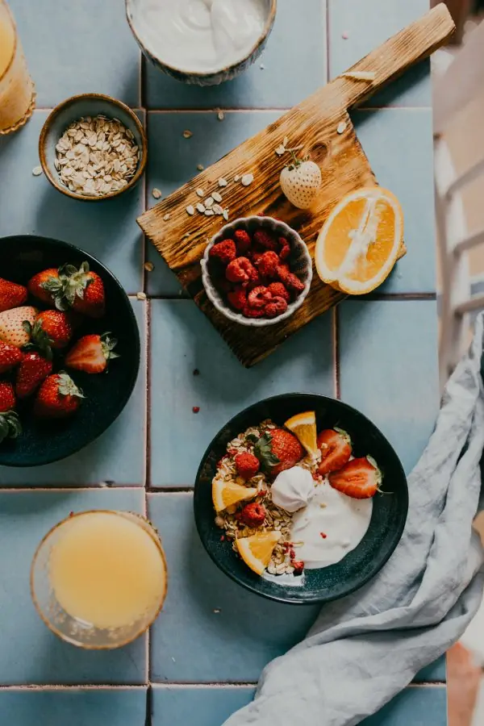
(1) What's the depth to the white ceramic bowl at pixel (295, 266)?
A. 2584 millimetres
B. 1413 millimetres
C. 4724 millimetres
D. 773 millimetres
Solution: D. 773 millimetres
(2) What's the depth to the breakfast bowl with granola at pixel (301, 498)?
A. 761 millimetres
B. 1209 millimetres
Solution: A. 761 millimetres
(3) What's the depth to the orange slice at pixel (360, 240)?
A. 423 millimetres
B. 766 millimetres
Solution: B. 766 millimetres
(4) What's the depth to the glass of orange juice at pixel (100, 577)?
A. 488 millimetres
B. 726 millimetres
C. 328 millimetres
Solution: B. 726 millimetres
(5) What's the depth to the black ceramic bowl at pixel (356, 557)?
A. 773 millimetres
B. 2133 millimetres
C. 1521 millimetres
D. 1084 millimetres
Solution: A. 773 millimetres
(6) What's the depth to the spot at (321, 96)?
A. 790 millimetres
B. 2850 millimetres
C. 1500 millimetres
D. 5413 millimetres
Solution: A. 790 millimetres
